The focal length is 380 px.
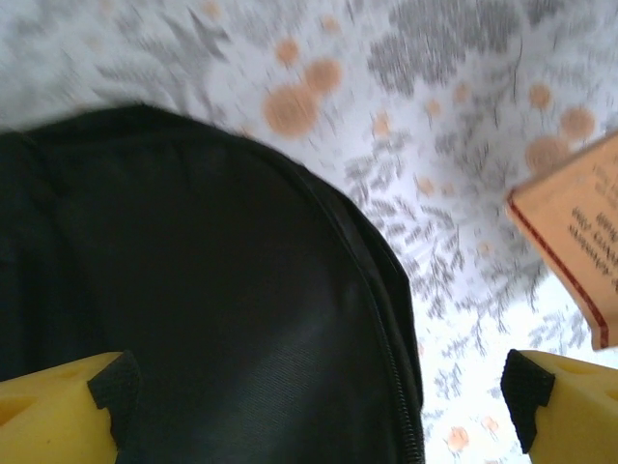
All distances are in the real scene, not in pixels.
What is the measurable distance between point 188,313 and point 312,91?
0.711 feet

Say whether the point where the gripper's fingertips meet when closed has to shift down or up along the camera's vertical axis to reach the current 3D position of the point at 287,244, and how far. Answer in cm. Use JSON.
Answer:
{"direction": "up", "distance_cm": 2.8}

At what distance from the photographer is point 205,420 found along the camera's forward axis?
17.7 cm

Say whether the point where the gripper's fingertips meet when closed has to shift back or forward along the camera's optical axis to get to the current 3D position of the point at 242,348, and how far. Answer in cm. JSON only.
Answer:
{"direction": "forward", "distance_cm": 9.0}

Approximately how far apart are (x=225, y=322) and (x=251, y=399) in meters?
0.039

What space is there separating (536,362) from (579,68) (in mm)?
349

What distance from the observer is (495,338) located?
29.0 cm

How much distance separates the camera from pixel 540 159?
31.1cm

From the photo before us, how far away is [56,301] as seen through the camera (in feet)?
0.673

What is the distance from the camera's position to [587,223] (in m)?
0.207

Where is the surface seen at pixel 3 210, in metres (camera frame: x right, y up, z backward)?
(-0.182, 0.013, -0.219)

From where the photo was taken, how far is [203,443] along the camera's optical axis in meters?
0.176

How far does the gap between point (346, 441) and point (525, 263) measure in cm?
21.3

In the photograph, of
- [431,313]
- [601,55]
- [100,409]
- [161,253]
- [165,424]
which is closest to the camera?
[100,409]

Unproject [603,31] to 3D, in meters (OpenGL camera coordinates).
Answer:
(0.256, 0.177, -0.328)

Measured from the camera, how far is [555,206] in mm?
215

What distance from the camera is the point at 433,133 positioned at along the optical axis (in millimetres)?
316

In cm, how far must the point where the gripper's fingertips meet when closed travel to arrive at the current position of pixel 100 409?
4.9

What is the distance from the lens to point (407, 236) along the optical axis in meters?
0.303

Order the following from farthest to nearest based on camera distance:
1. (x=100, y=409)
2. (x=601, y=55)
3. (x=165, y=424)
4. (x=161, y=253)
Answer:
(x=601, y=55) > (x=161, y=253) > (x=165, y=424) > (x=100, y=409)

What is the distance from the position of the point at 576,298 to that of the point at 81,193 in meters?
0.308

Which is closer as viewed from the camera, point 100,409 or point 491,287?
point 100,409

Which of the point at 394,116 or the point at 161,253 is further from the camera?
the point at 394,116

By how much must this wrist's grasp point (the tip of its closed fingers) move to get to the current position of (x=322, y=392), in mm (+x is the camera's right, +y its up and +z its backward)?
(3, -42, -84)

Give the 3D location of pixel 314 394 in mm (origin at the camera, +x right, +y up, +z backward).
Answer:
(1, -77, -178)

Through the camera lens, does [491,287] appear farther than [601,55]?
No

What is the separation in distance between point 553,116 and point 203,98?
300 mm
